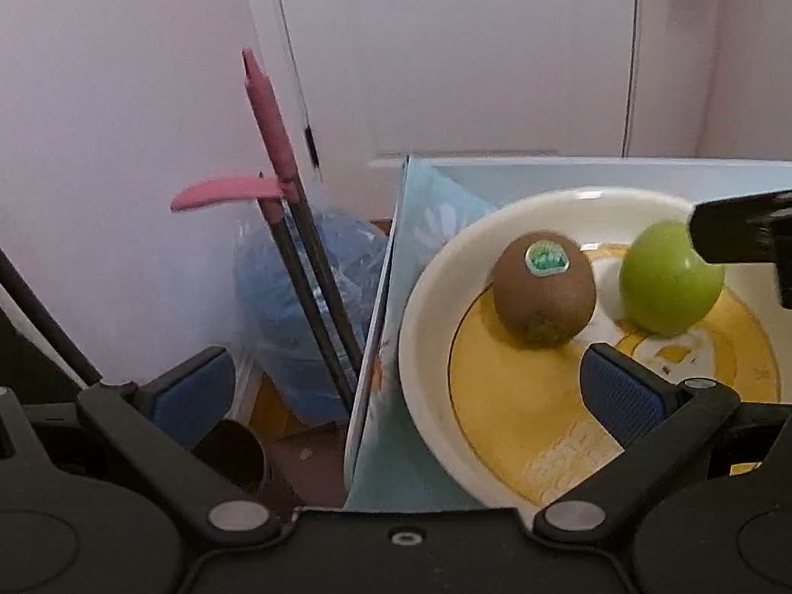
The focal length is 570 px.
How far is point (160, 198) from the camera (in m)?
0.86
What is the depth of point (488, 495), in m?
0.18
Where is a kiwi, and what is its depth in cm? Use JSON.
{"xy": [544, 292], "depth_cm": 24.8}
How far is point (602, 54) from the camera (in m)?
1.16
